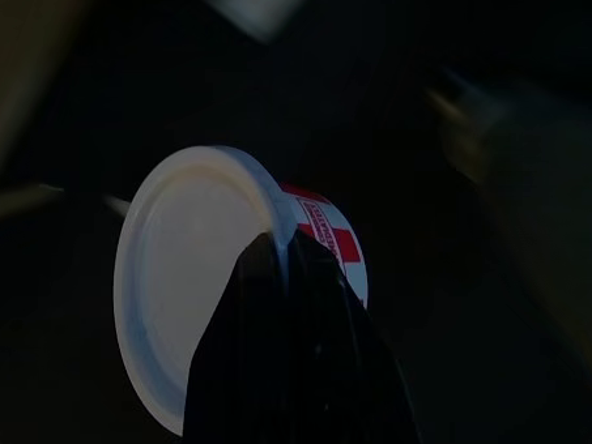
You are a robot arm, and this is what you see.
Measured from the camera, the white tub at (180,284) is 141 millimeters away.
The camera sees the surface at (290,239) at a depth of 103 millimeters.
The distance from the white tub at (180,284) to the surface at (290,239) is 51 millimeters.
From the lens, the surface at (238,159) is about 118 millimeters away.
